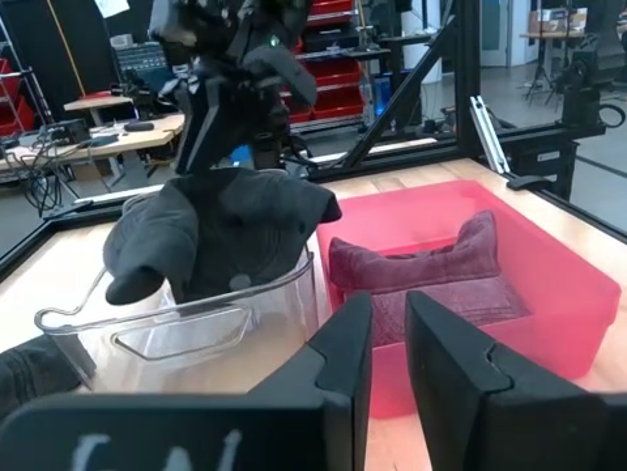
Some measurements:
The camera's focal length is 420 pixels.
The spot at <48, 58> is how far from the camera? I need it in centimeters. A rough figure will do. 339 cm
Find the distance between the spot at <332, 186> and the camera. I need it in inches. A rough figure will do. 30 in
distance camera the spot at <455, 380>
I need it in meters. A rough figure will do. 0.07 m
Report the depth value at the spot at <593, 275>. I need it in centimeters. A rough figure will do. 28 cm
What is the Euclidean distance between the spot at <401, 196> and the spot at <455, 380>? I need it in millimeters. 435 mm
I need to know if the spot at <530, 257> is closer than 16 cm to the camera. no
